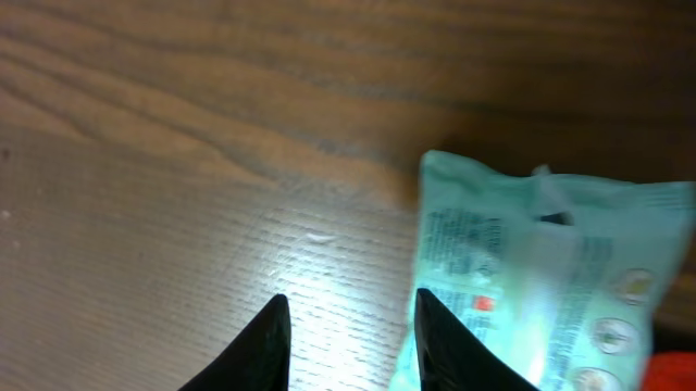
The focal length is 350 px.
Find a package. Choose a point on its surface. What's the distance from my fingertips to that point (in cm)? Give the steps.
Where the fingertips would meet: pixel (344, 323), depth ≈ 9.5 cm
Package: pixel (551, 249), depth ≈ 12.0 cm
Forward = object depth - fingertip depth = 12.0 - 9.5 = 2.5 cm
Right of the fingertips ≈ 7.1 cm
Down from the fingertips ≈ -1.6 cm
Distance = sqrt(forward^2 + right^2 + down^2) = sqrt(2.5^2 + 7.1^2 + (-1.6)^2) = 7.7 cm
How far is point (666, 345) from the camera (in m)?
0.127
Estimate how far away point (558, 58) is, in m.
0.124
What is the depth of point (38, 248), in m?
0.195
